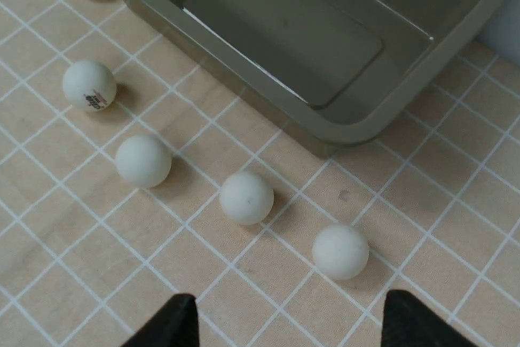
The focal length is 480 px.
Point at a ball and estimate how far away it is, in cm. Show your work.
Pixel: (90, 86)
Edges: (83, 110), (95, 61)
Apparent span = √((95 - 83)² + (110 - 61)²) = 50 px
Real span ≈ 3.9 cm
Distance from the camera = focal length × real span / apparent span = 480 × 3.9 / 50 = 37.4 cm
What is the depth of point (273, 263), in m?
0.362
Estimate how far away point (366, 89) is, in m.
0.425
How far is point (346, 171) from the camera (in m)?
0.395
